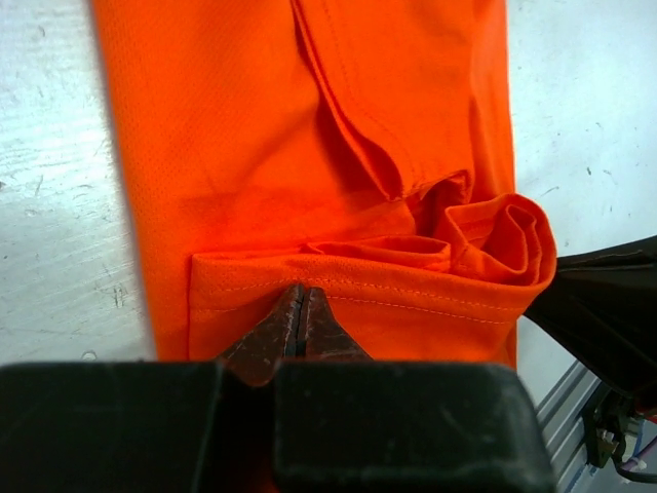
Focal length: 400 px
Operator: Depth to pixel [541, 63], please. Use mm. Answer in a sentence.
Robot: The distance from the camera to pixel [541, 63] comes out to 287 mm.
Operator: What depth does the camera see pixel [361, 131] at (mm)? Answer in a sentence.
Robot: Pixel [361, 131] sits 161 mm from the camera.
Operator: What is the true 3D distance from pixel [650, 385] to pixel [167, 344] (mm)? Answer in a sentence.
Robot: The distance of pixel [650, 385] from pixel [167, 344] is about 205 mm.
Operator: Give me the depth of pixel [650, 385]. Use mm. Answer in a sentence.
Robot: The camera depth at pixel [650, 385] is 178 mm.
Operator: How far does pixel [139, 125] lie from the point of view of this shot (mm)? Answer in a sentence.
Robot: Pixel [139, 125] has a depth from the camera of 127 mm.
